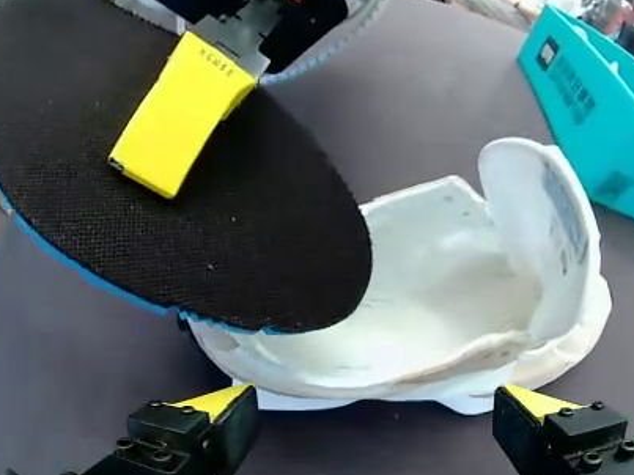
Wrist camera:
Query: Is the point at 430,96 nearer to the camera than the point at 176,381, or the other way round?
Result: point at 176,381
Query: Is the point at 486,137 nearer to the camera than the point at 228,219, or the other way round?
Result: point at 228,219
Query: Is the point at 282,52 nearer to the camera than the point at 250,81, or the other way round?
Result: point at 250,81
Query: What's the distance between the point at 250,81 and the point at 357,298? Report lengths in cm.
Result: 7.6
